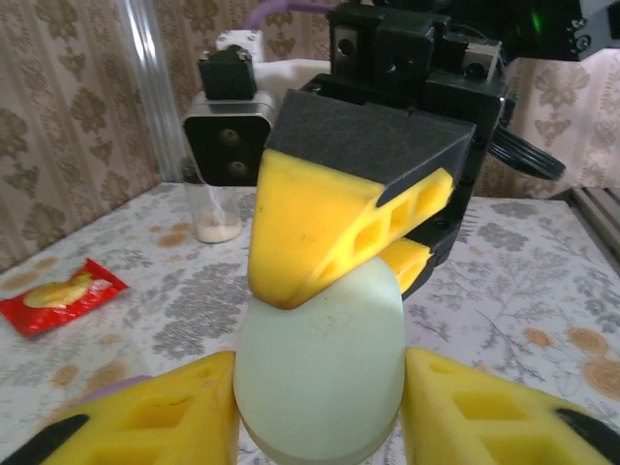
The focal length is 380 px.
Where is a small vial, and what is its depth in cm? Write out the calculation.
Pixel: (216, 208)
Edge pixels: (188, 203), (236, 193)
Apparent size = sqrt((236 - 188)**2 + (203 - 193)**2) = 49 px
Real size ~ 6.3 cm
Depth = focal length * real size / apparent size = 380 * 6.3 / 49 = 48.9 cm
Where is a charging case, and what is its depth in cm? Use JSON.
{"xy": [320, 373], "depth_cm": 8.1}
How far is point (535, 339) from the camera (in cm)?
31.6
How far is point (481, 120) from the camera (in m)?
0.116
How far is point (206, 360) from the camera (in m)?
0.084
